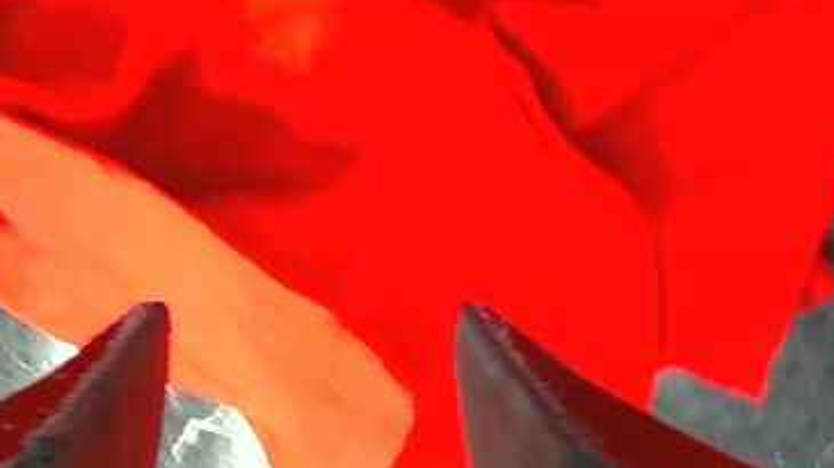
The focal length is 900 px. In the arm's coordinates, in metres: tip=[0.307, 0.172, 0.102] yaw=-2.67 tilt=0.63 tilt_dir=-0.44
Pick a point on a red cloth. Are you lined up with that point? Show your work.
Red cloth: pixel (323, 1)
Spot straight below the gripper: (420, 200)
Offset right in the image ≈ -0.025 m
Offset up in the image ≈ 0.042 m
Image right, in the arm's axes = (cos(yaw), sin(yaw)) = (cos(-2.67), sin(-2.67)) = (-0.891, -0.454)
Image up, in the arm's axes = (-sin(yaw), cos(yaw)) = (0.454, -0.891)
Move = offset right * image right + offset up * image up = -0.025 * (-0.891, -0.454) + 0.042 * (0.454, -0.891) = (0.041, -0.026) m
New position = tip + move = (0.307, 0.172) + (0.041, -0.026) = (0.348, 0.146) m
Length of the move = sqrt(0.041^2 + (-0.026)^2) = 0.049 m
Lined up (within 0.02 m)? 0.049 >= 0.02, so no
